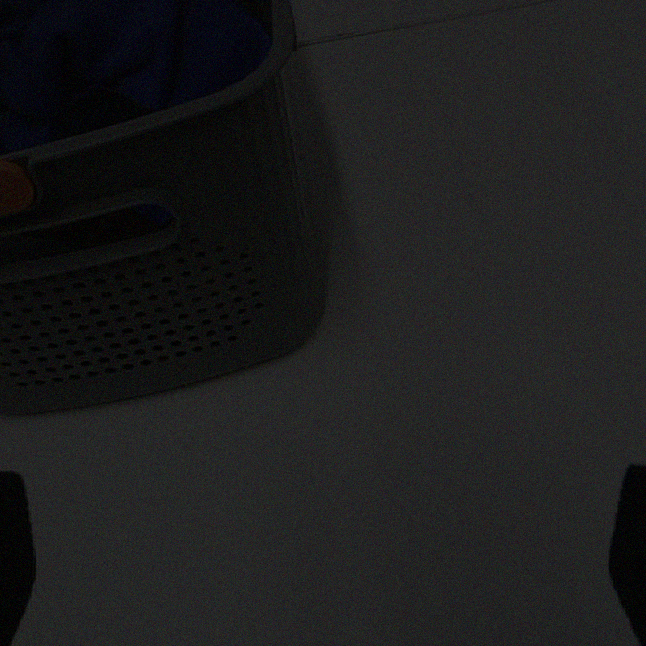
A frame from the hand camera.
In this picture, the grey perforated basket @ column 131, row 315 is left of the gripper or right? left
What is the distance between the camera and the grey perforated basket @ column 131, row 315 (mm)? about 387 millimetres
